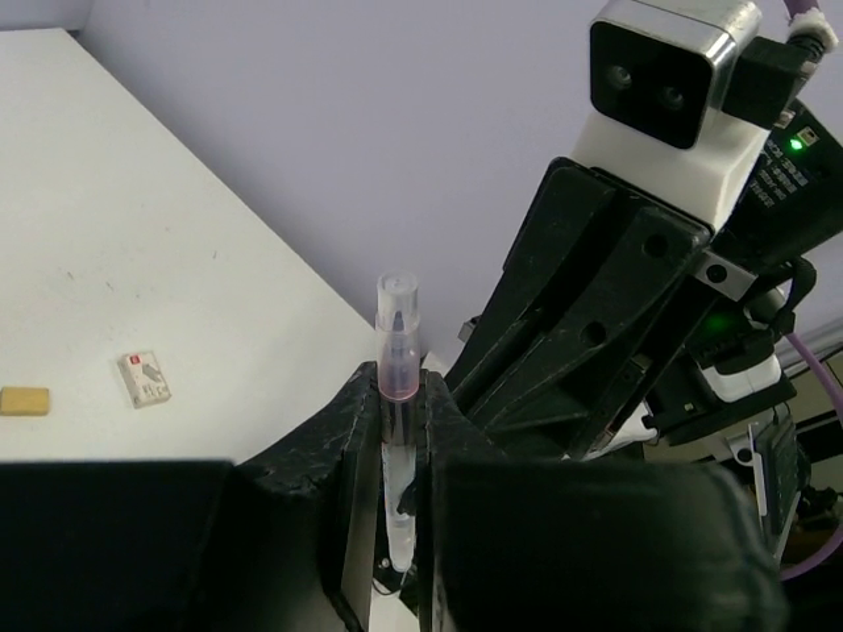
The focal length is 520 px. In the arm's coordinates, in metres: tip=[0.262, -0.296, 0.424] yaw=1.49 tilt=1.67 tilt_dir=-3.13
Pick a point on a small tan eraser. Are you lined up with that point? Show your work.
Small tan eraser: pixel (19, 400)
Spot straight below the gripper: below the image
Offset right in the image ≈ -0.098 m
Offset up in the image ≈ 0.169 m
Image right, in the arm's axes = (cos(yaw), sin(yaw)) = (cos(1.49), sin(1.49)) = (0.081, 0.997)
Image up, in the arm's axes = (-sin(yaw), cos(yaw)) = (-0.997, 0.081)
Move = offset right · image right + offset up · image up = -0.098 · (0.081, 0.997) + 0.169 · (-0.997, 0.081) = (-0.176, -0.084) m
New position = tip + move = (0.262, -0.296) + (-0.176, -0.084) = (0.086, -0.380) m
Length of the move = √((-0.176)² + (-0.084)²) = 0.195 m
Lined up (within 0.02 m)? 0.195 ≥ 0.02, so no
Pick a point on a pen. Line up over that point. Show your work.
Pen: pixel (397, 323)
Spot straight below the gripper: below the image
Offset right in the image ≈ -0.022 m
Offset up in the image ≈ -0.013 m (measured in the arm's xy plane; from this camera angle, the point appears above the landing spot)
Image right, in the arm's axes = (cos(yaw), sin(yaw)) = (cos(1.49), sin(1.49)) = (0.081, 0.997)
Image up, in the arm's axes = (-sin(yaw), cos(yaw)) = (-0.997, 0.081)
Move = offset right · image right + offset up · image up = -0.022 · (0.081, 0.997) + (-0.013) · (-0.997, 0.081) = (0.011, -0.023) m
New position = tip + move = (0.262, -0.296) + (0.011, -0.023) = (0.273, -0.319) m
Length of the move = √(0.011² + (-0.023)²) = 0.025 m
Lined up before moving (within 0.02 m)? 0.025 ≥ 0.02, so no
